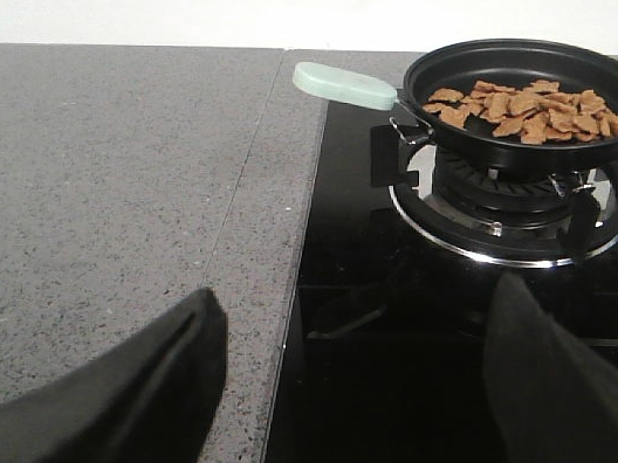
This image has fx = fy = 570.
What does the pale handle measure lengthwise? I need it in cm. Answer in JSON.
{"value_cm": 6.2}
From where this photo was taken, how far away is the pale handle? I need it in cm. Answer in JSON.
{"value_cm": 32.7}
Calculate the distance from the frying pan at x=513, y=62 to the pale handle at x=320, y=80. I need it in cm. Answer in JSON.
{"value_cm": 19.6}
